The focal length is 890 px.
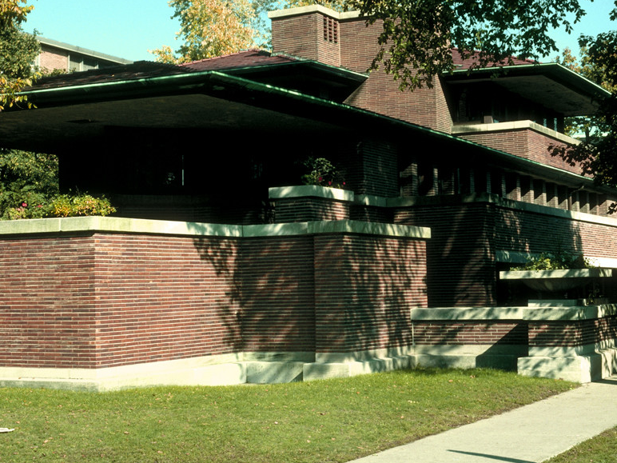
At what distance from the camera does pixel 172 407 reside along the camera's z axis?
527 inches

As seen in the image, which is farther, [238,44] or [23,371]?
[238,44]

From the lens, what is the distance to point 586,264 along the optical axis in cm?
2089

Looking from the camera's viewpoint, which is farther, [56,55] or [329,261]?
[56,55]

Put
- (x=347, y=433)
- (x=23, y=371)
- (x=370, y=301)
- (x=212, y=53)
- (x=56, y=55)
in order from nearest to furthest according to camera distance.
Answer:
(x=347, y=433) → (x=23, y=371) → (x=370, y=301) → (x=212, y=53) → (x=56, y=55)

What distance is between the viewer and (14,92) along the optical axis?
19371 millimetres

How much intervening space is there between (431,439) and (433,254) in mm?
11174

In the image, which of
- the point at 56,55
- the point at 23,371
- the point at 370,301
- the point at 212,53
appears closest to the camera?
the point at 23,371

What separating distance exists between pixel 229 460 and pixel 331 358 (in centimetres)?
769

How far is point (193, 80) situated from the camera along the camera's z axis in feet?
55.9

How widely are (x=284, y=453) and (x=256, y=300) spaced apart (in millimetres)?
8304

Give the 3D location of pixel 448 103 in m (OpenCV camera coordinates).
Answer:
(5.11, -4.66, 32.41)

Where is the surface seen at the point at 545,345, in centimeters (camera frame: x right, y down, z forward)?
(481, 230, 1813)

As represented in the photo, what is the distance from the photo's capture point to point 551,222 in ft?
87.8

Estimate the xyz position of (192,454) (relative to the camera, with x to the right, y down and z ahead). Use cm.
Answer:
(-134, 257, 1031)

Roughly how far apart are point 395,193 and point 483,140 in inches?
359

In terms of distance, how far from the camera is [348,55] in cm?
3355

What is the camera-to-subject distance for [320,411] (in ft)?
43.6

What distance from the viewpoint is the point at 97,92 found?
59.9ft

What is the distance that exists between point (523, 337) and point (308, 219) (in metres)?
5.16

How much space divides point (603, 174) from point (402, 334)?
694 cm

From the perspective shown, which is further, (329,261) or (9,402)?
(329,261)

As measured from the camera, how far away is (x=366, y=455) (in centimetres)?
1083
